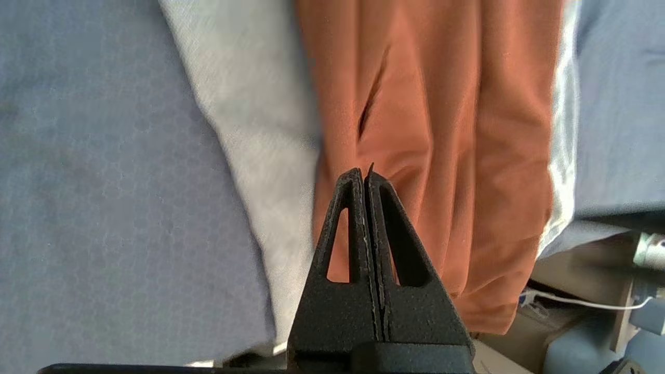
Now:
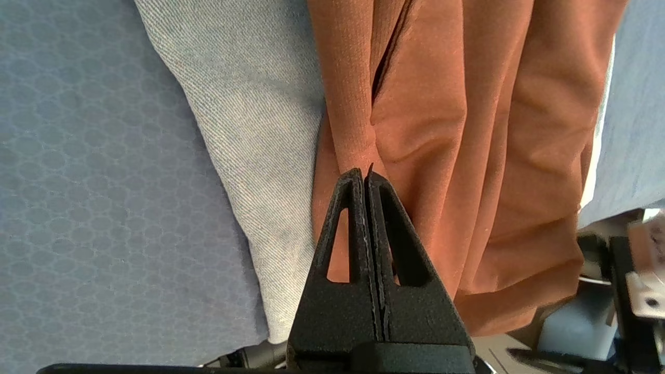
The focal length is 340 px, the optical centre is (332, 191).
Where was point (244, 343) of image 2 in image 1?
[255, 339]
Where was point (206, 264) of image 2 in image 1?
[228, 267]
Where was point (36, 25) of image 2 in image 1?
[124, 92]
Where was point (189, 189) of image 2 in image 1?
[218, 206]
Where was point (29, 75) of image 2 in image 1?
[117, 125]
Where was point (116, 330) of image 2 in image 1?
[158, 317]
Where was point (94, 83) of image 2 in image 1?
[157, 130]
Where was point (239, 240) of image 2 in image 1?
[254, 248]
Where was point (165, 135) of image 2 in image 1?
[203, 166]
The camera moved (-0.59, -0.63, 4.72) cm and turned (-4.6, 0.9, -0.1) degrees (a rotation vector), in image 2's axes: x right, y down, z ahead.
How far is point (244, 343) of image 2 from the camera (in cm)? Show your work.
Match in image 1: (255, 339)
Lens distortion: small
Corrected for the turn = (255, 339) rotated by (4.6, -0.9, 0.1) degrees = (252, 308)
Shift in y = 308 - 343 = -35 px
Pixels from centre = 308 - 191 = 117 px
Depth = (focal length * move down - pixels from centre * move ahead) / shift = (340 * (-0.63) - 117 * 4.72) / (-35) = (-214.2 - 552.24) / (-35) = -766.44 / (-35) = 21.9 cm
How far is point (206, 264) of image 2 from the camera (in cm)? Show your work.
Match in image 1: (228, 267)
Lens distortion: small
Corrected for the turn = (228, 267) rotated by (4.6, -0.9, 0.1) degrees = (224, 239)
Shift in y = 239 - 264 = -25 px
Pixels from centre = 239 - 191 = 48 px
Depth = (focal length * move down - pixels from centre * move ahead) / shift = (340 * (-0.63) - 48 * 4.72) / (-25) = (-214.2 - 226.56) / (-25) = -440.76 / (-25) = 17.6 cm
